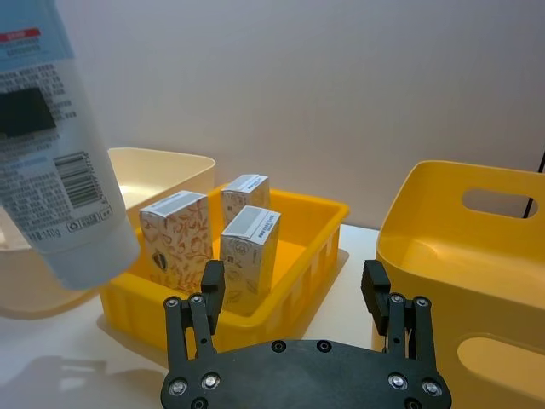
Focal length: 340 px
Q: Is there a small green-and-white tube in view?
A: No
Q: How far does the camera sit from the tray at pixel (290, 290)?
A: Approx. 26.7 cm
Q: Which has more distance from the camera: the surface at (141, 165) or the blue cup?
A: Blue cup not found
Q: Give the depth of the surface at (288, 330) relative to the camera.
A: Approx. 30.6 cm
